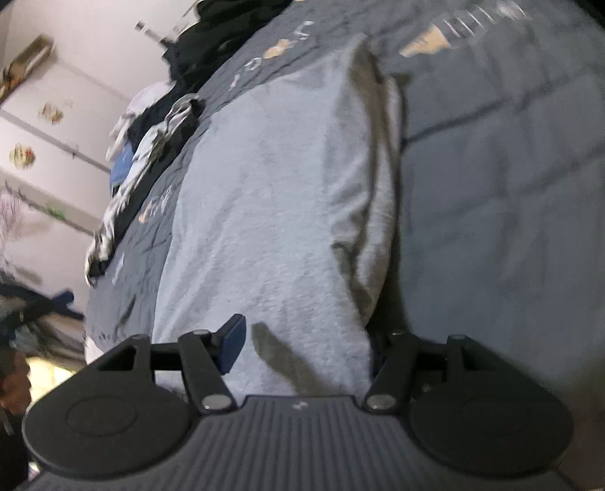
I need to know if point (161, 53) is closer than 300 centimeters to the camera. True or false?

true

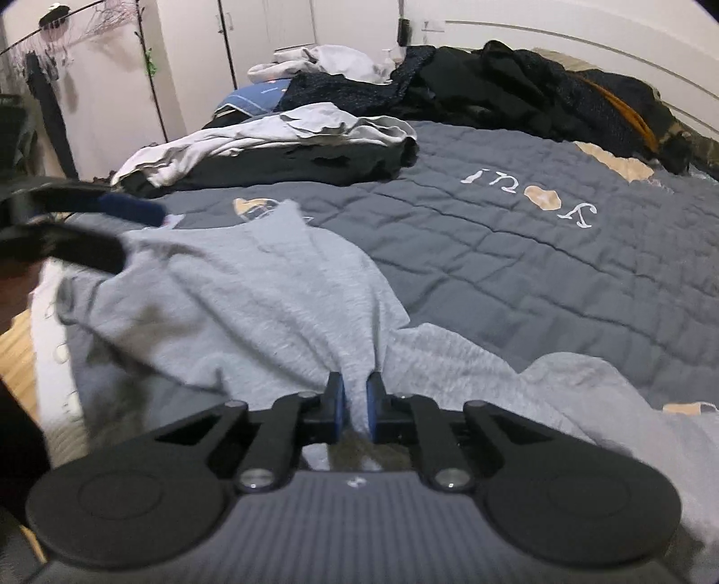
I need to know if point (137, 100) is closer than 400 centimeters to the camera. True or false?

true

